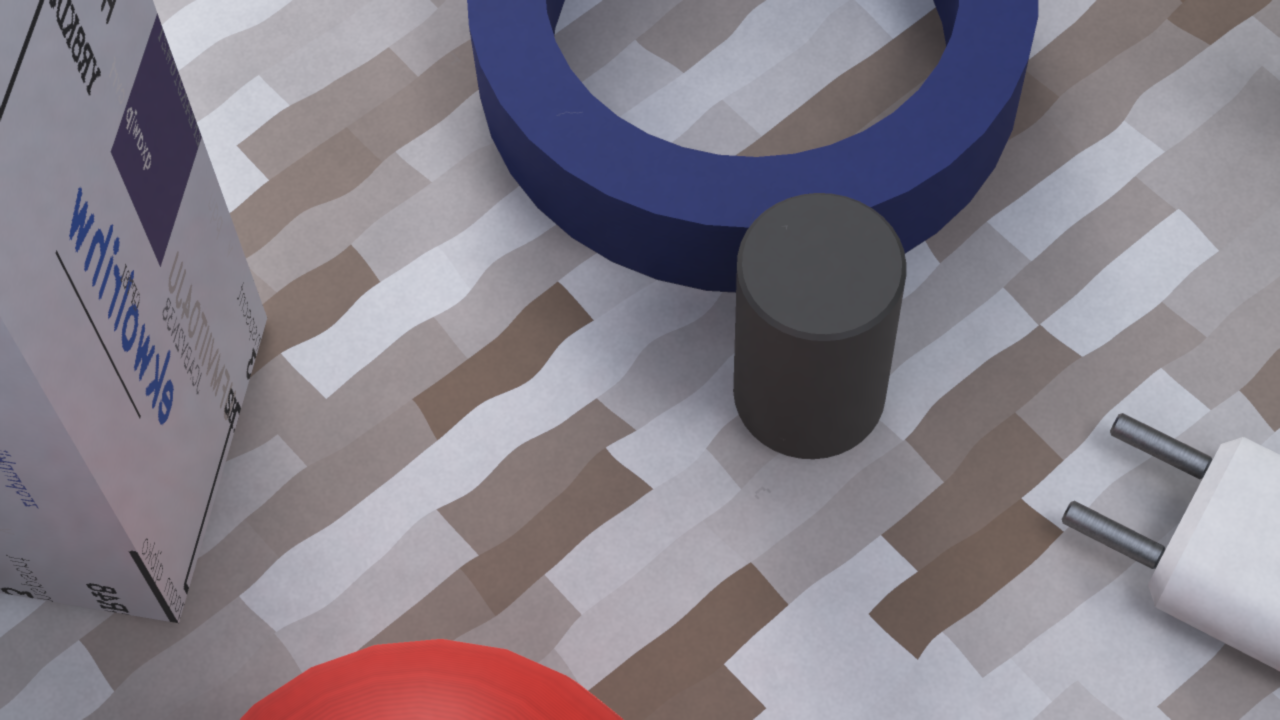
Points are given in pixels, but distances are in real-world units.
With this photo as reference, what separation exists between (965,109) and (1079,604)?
89 mm

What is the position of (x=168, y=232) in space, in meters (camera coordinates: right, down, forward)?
(-0.073, -0.020, 0.354)

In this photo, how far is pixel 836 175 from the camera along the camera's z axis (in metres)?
0.40

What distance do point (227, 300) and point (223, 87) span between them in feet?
0.22

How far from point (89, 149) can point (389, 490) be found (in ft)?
0.35

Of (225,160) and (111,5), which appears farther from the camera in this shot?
(225,160)

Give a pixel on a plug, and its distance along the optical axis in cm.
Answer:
(1209, 541), 37.9 cm

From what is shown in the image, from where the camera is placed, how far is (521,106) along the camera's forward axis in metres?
0.41

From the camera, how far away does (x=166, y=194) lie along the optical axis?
1.149ft

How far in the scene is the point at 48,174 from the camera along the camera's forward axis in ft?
0.99

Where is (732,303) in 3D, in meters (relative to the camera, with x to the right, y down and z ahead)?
(0.017, -0.010, 0.418)

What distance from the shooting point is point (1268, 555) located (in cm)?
37.8

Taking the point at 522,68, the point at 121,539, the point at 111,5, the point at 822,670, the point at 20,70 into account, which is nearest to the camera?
the point at 20,70

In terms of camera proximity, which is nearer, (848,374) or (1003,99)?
(848,374)

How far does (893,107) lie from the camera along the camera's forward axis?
0.44 metres

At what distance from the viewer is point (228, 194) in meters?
0.43

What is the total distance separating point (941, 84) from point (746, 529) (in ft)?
0.28

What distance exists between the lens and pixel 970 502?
0.40 metres
